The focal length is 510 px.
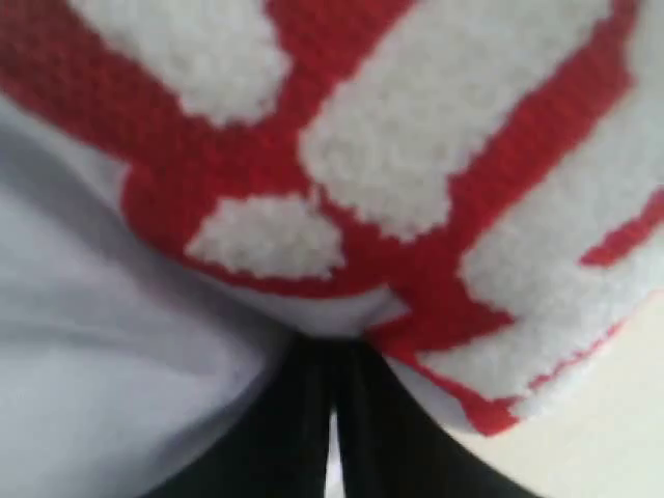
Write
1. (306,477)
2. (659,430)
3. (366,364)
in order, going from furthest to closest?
(659,430)
(366,364)
(306,477)

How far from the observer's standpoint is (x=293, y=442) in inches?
2.82

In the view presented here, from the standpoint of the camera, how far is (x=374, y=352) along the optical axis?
100mm

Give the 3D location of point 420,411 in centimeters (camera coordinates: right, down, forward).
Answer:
(1.4, 2.9, 8.0)

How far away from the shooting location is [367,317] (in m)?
0.10

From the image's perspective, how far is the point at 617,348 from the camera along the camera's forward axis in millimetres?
142

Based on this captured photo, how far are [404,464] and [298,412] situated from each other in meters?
0.02

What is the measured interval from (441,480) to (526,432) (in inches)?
3.84

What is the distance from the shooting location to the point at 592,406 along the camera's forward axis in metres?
0.14

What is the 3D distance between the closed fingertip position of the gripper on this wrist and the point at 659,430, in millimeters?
100

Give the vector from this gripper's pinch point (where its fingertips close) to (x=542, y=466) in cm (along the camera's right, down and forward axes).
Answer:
(5.9, 3.7, 2.7)

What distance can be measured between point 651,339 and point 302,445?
11.6 centimetres

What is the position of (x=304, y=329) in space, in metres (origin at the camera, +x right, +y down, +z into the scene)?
(-0.005, 0.021, 0.101)

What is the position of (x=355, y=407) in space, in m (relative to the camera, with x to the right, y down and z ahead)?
(0.004, 0.029, 0.082)

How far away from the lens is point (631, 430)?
14.6cm

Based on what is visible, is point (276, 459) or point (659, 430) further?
point (659, 430)

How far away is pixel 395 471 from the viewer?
0.208ft

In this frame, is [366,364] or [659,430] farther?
[659,430]

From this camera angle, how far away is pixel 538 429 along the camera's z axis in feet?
0.47

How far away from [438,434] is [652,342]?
10.0 centimetres

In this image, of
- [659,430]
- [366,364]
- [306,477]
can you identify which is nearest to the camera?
[306,477]

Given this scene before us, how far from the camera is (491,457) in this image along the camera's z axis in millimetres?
146
